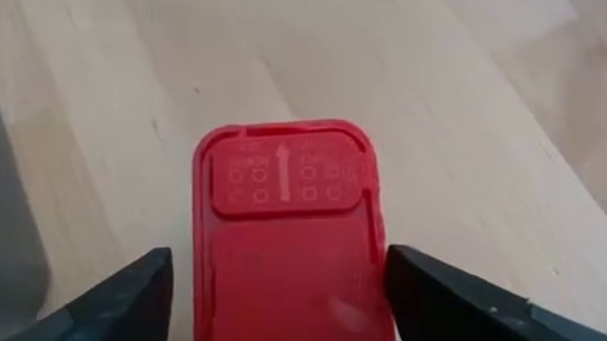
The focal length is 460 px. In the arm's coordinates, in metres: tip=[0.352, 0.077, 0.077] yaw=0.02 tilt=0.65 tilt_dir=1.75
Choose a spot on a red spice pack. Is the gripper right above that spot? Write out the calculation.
Red spice pack: pixel (292, 252)
Spot straight below the gripper: (282, 266)
Error right in the picture ≈ 0.002 m
Error up in the picture ≈ 0.004 m
Picture right, in the arm's axes = (cos(yaw), sin(yaw)) = (cos(0.02), sin(0.02)) = (1.000, 0.020)
Picture up, in the arm's axes = (-sin(yaw), cos(yaw)) = (-0.020, 1.000)
Move = error right × picture right + error up × picture up = 0.002 × (1.000, 0.020) + 0.004 × (-0.020, 1.000) = (0.002, 0.004) m
New position = tip + move = (0.352, 0.077) + (0.002, 0.004) = (0.354, 0.081) m
Distance to move = √(0.002² + 0.004²) = 0.004 m
Lined up (within 0.02 m)? 0.004 < 0.02, so yes
